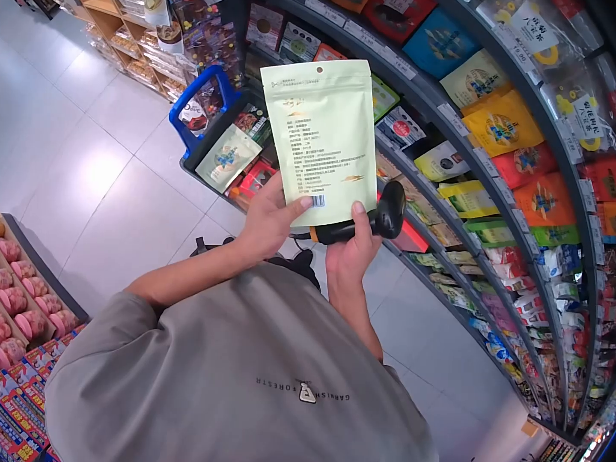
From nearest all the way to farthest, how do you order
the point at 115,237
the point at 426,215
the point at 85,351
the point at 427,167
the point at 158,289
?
the point at 85,351
the point at 158,289
the point at 427,167
the point at 426,215
the point at 115,237

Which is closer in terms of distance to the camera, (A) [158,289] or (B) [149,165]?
(A) [158,289]

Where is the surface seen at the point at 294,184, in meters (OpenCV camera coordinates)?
(-0.018, -0.063, 0.352)

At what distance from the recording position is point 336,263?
40.0cm

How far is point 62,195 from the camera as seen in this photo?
1094 mm

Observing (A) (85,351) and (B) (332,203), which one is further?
(B) (332,203)

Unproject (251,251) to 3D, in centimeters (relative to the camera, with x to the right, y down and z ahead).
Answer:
(-7.6, 2.7, 34.5)

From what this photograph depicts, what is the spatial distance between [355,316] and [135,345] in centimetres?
32.9

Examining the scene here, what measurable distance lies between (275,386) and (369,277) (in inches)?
60.94

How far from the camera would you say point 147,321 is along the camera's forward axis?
26.2cm

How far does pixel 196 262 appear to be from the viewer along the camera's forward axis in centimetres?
36.1

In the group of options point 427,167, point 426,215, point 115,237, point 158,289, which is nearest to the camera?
point 158,289

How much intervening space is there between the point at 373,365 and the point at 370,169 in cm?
27.5

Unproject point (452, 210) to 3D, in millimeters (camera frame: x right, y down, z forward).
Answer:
(550, -76, 886)

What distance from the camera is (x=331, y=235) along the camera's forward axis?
406mm

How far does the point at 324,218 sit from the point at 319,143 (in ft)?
0.36

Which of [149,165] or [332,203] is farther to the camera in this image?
[149,165]

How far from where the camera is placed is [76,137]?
3.669 feet

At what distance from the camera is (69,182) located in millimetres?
1108

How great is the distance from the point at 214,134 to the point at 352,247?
703 millimetres

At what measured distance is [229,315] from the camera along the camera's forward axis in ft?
0.94

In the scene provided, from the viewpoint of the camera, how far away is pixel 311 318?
1.152 feet

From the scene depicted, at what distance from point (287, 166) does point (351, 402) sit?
0.971 ft
